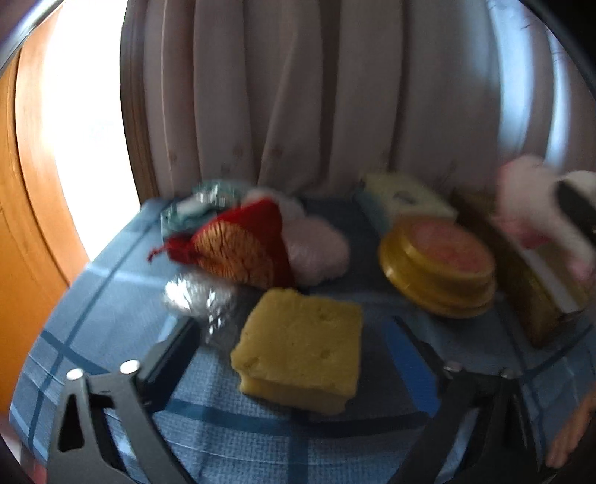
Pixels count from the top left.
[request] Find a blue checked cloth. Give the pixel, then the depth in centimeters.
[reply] (111, 298), 18 cm
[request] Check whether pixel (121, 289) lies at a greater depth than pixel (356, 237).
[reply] No
